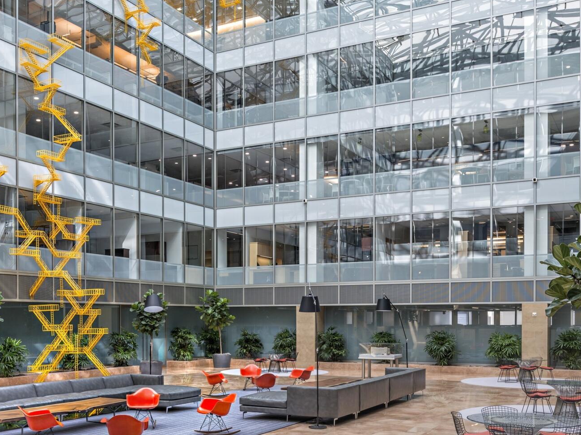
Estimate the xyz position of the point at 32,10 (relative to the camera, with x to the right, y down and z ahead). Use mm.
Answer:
(-8422, -6763, 23392)

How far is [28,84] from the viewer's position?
75.6ft

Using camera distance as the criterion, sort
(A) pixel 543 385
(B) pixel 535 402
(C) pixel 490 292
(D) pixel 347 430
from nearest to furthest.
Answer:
(D) pixel 347 430
(B) pixel 535 402
(A) pixel 543 385
(C) pixel 490 292

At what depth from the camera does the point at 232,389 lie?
22.4m

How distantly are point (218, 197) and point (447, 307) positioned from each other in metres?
10.8

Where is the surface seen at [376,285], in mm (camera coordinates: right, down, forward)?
(3352, 2638, 28980)

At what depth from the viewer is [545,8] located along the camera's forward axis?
2682cm

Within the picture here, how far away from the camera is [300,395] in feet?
50.6

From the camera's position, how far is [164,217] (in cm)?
2909

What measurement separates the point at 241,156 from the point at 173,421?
17.8 m

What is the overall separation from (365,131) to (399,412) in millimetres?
14567

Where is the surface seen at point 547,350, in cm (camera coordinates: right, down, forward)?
(890, 461, 2620)

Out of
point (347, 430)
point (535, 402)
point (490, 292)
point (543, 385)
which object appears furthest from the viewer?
point (490, 292)

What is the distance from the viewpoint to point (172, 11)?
3020cm

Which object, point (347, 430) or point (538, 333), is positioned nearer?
point (347, 430)

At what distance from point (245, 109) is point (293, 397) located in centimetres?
1874

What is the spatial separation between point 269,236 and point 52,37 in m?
12.4

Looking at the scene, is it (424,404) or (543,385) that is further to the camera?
(543,385)

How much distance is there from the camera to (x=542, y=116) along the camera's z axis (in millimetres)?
26669

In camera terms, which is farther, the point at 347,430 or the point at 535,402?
the point at 535,402

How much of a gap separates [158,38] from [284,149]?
694 cm

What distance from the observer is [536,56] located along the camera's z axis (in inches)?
1058

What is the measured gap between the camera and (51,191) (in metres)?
23.5
